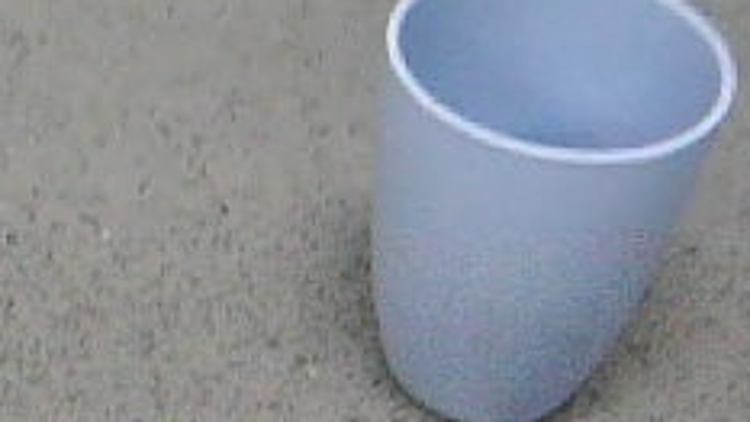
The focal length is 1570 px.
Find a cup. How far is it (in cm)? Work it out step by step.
Location: (555, 107)
Edge pixels: (381, 124), (665, 253)
Size in the image = sqrt((665 - 381)^2 + (253 - 124)^2) = 312 px
True size ≈ 7.3 cm
Depth = focal length * true size / size in the image = 1570 * 7.3 / 312 = 36.7 cm
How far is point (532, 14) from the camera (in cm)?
39.3
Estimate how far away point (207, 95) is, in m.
0.52
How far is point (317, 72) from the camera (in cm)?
52.7
